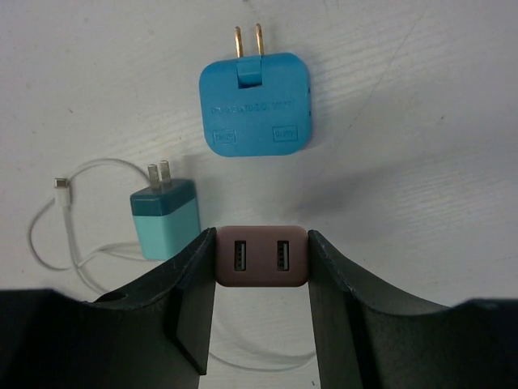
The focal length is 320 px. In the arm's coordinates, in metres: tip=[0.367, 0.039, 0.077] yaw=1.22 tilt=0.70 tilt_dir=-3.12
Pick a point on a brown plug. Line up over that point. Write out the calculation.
Brown plug: at (261, 258)
Going straight down, the gripper lands at: (262, 237)
Offset right in the picture ≈ 0.006 m
Offset up in the picture ≈ -0.001 m
Picture right, in the arm's axes = (cos(yaw), sin(yaw)) = (cos(1.22), sin(1.22)) = (0.344, 0.939)
Picture up, in the arm's axes = (-sin(yaw), cos(yaw)) = (-0.939, 0.344)
Move = offset right × picture right + offset up × picture up = 0.006 × (0.344, 0.939) + (-0.001) × (-0.939, 0.344) = (0.003, 0.005) m
Goal = tip + move = (0.367, 0.039) + (0.003, 0.005) = (0.370, 0.044) m
Length of the move = √(0.003² + 0.005²) = 0.006 m
Already lined up (within 0.02 m)? 0.006 < 0.02, so yes
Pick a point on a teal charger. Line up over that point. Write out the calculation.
Teal charger: at (167, 215)
Going straight down, the gripper lands at: (262, 237)
Offset right in the picture ≈ -0.069 m
Offset up in the picture ≈ -0.002 m
Picture right, in the arm's axes = (cos(yaw), sin(yaw)) = (cos(1.22), sin(1.22)) = (0.344, 0.939)
Picture up, in the arm's axes = (-sin(yaw), cos(yaw)) = (-0.939, 0.344)
Move = offset right × picture right + offset up × picture up = -0.069 × (0.344, 0.939) + (-0.002) × (-0.939, 0.344) = (-0.022, -0.065) m
Goal = tip + move = (0.367, 0.039) + (-0.022, -0.065) = (0.345, -0.026) m
Length of the move = √((-0.022)² + (-0.065)²) = 0.069 m
Already lined up (within 0.02 m)? 0.069 ≥ 0.02, so no
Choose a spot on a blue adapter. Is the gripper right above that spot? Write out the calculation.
Blue adapter: at (255, 102)
Going straight down, the gripper lands at: (262, 237)
Offset right in the picture ≈ -0.018 m
Offset up in the picture ≈ 0.064 m
Picture right, in the arm's axes = (cos(yaw), sin(yaw)) = (cos(1.22), sin(1.22)) = (0.344, 0.939)
Picture up, in the arm's axes = (-sin(yaw), cos(yaw)) = (-0.939, 0.344)
Move = offset right × picture right + offset up × picture up = -0.018 × (0.344, 0.939) + 0.064 × (-0.939, 0.344) = (-0.066, 0.005) m
Goal = tip + move = (0.367, 0.039) + (-0.066, 0.005) = (0.301, 0.044) m
Length of the move = √((-0.066)² + 0.005²) = 0.066 m
Lined up (within 0.02 m)? 0.066 ≥ 0.02, so no
